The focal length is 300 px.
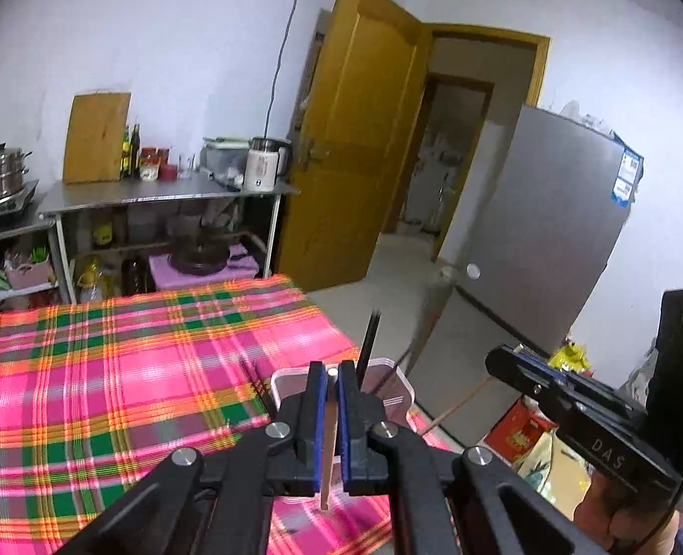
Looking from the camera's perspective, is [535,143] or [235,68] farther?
[235,68]

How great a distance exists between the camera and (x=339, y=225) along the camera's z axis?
6.158ft

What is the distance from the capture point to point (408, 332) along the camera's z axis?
1.897 meters

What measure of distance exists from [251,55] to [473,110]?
2.590 meters

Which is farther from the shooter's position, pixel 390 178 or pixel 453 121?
pixel 453 121

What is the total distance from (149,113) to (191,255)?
0.766 meters

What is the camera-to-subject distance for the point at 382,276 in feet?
8.199

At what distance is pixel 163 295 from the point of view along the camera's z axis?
1.795 ft

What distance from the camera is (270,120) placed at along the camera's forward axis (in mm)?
1570

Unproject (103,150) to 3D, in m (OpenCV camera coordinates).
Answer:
(-1.091, -0.608, 0.993)

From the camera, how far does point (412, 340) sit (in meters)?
1.836

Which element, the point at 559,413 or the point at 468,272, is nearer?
the point at 559,413

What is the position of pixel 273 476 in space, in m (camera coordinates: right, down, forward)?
(-0.017, 0.050, 0.064)

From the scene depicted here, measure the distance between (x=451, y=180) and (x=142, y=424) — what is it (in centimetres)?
419.5

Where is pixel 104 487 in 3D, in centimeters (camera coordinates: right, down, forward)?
(-27.6, 24.4, 20.7)

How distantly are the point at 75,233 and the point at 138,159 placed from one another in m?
0.472

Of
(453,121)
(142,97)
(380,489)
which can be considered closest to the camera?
(380,489)

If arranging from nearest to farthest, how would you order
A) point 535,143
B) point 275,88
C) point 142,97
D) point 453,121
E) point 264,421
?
point 264,421 < point 535,143 < point 142,97 < point 275,88 < point 453,121

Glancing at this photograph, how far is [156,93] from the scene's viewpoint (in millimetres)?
1072

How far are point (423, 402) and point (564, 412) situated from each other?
4.501ft

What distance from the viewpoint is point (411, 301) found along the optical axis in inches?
88.55

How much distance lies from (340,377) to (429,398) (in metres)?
1.375

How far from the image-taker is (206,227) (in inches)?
58.49
